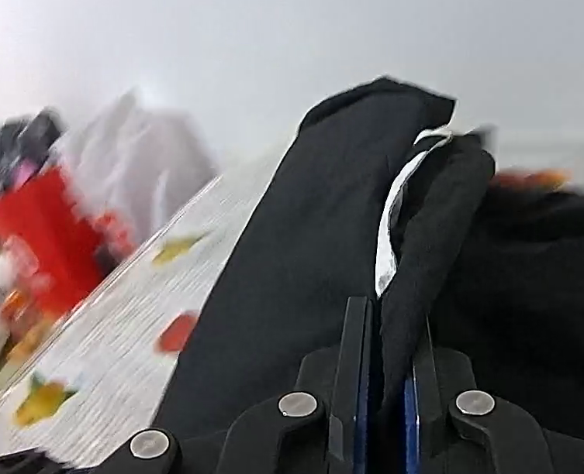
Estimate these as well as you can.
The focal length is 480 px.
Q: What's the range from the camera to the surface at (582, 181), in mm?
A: 383 millimetres
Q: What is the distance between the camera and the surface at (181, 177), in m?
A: 0.757 metres
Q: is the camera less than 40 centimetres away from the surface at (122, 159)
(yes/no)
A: No
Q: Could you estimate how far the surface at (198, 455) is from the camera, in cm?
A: 7.9 centimetres
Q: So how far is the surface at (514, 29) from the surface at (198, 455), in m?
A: 0.529 metres
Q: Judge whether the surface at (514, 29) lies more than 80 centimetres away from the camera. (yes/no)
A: No
